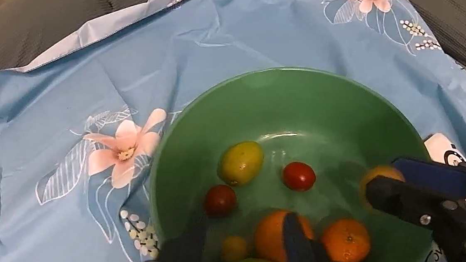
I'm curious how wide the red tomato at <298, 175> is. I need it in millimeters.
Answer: 30 mm.
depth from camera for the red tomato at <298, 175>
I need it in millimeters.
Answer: 222 mm.
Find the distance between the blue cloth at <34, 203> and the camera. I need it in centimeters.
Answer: 20.8 cm.
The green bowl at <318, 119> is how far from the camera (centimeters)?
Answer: 24.5 cm.
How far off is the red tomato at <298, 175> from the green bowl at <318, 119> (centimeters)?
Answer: 6.4 cm.
